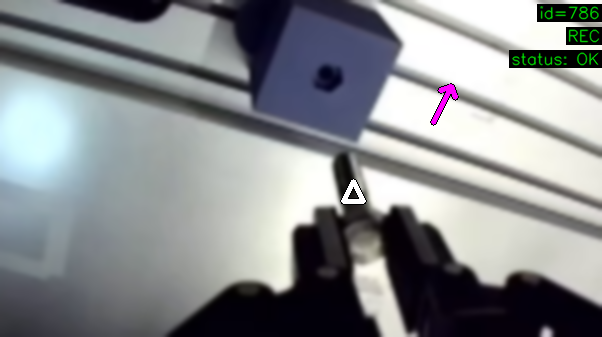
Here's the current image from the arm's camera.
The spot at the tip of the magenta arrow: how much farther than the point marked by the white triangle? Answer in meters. approximately 0.280 meters
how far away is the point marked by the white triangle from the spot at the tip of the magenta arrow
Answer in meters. approximately 0.308 meters
